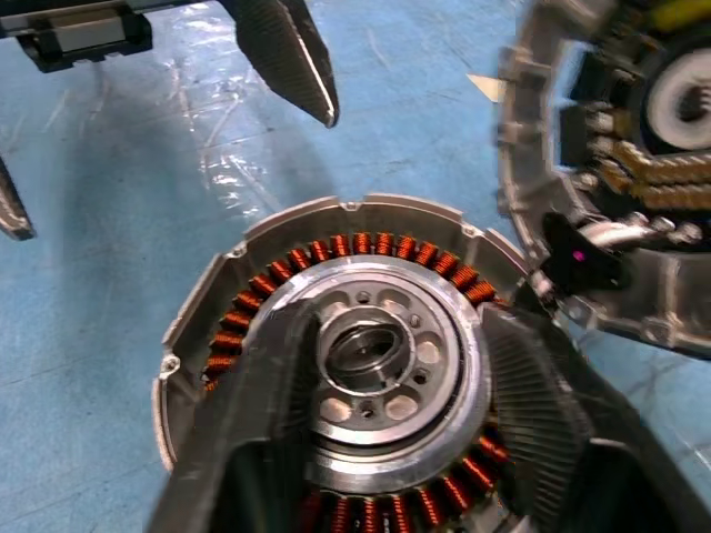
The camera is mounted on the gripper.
(1) Could you figure out which of the spot at pixel (91,461) and the spot at pixel (546,339) is farther away?
Solution: spot at pixel (91,461)
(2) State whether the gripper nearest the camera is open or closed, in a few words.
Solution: Open, fingers apart
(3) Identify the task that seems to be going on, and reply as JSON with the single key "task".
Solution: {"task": "assembling or disassembling a motor"}
(4) The bare silver hub @ (368,356) — depth? I need it in mm.
Solution: 102
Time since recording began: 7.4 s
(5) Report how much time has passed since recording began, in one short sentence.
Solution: 7.4 seconds have passed since recording began.
(6) The spot at pixel (172,440) is how far from the camera? I need it in mm.
Solution: 84
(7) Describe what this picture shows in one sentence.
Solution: Two dark, ridged gripper fingers reach over a round metal motor housing with copper coils on a scuffed blue surface, with another opened metal housing at the upper right and parts of a dark tool-like object at the upper left.
